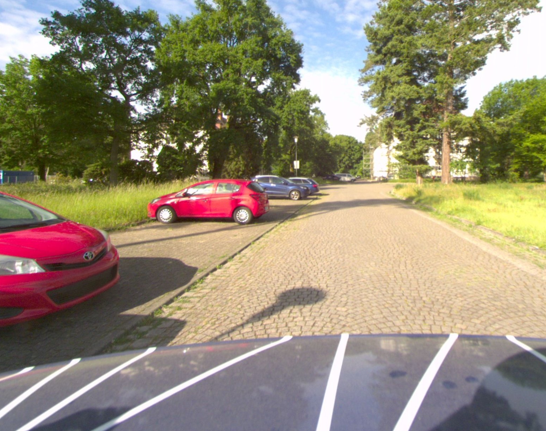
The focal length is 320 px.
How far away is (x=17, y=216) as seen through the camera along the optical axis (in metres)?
5.20

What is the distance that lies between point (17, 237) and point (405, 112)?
1262 inches

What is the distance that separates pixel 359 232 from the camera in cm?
885

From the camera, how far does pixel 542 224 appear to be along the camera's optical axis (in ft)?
25.4

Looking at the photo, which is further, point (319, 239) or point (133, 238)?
point (133, 238)

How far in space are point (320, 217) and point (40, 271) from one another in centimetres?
958

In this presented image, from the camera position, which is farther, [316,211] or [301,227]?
[316,211]

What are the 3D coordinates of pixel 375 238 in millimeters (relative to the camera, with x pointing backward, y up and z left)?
(-7920, -608, -2638)

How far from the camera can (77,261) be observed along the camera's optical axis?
4.42 m

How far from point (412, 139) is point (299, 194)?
15.1 metres

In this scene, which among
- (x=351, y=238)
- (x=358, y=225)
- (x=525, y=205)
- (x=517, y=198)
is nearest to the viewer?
(x=351, y=238)

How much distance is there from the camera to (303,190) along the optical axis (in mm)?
20928

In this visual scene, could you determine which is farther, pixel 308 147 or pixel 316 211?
pixel 308 147

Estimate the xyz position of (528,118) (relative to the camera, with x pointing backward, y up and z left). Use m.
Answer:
(-31.08, 10.97, -29.81)

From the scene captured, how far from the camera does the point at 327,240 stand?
8.27 meters

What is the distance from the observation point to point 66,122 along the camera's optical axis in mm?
34497

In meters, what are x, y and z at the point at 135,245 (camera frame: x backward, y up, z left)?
(-9.06, -0.68, 3.19)

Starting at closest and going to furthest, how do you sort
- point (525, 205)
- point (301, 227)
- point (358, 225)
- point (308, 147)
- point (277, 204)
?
point (358, 225)
point (301, 227)
point (525, 205)
point (277, 204)
point (308, 147)

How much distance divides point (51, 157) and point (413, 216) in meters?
54.4

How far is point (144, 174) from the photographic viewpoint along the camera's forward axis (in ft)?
136

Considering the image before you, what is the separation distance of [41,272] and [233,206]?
7148 mm

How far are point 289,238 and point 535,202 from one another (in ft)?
39.8

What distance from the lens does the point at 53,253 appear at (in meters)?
4.45
